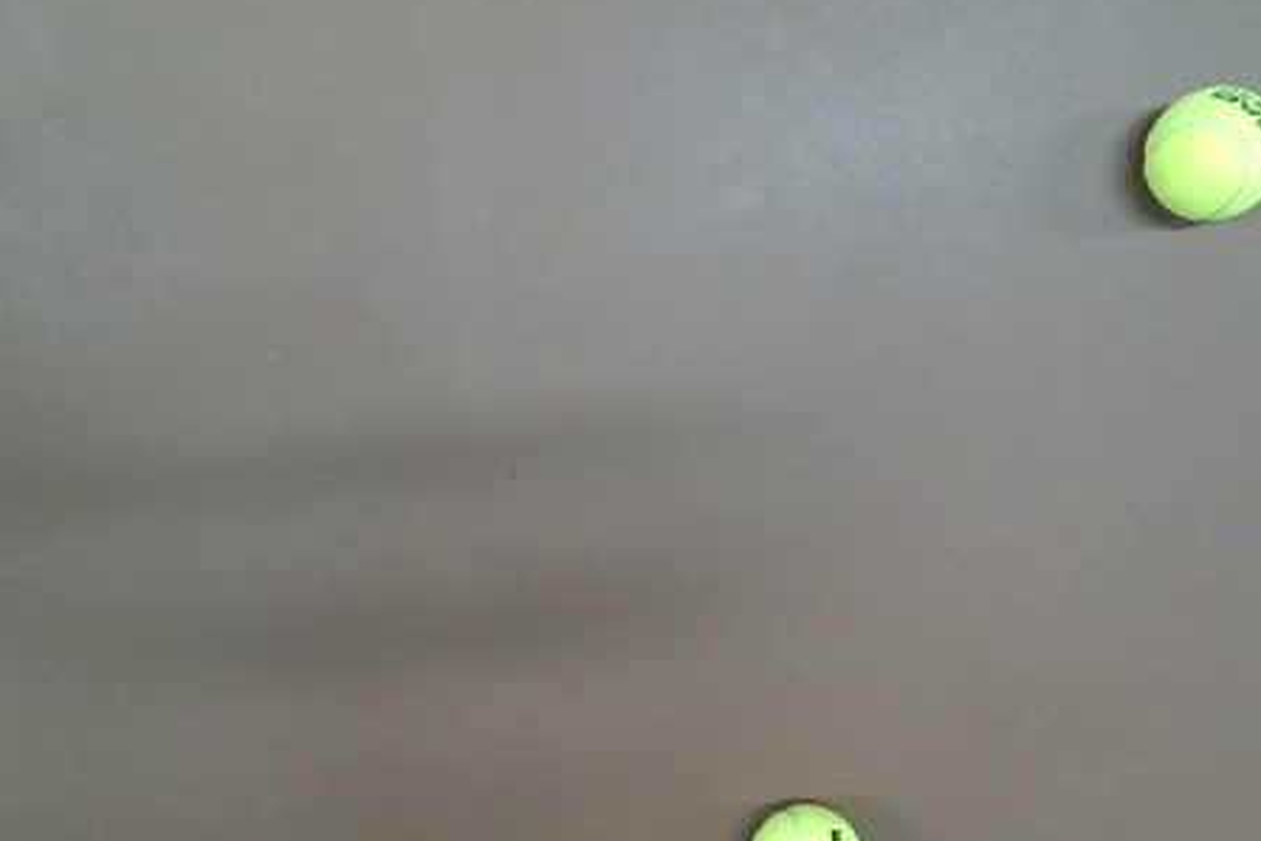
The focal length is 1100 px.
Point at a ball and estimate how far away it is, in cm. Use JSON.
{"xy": [1217, 148], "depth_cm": 54.2}
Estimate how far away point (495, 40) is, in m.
0.59
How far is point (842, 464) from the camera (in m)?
0.64
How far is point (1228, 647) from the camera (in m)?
0.65
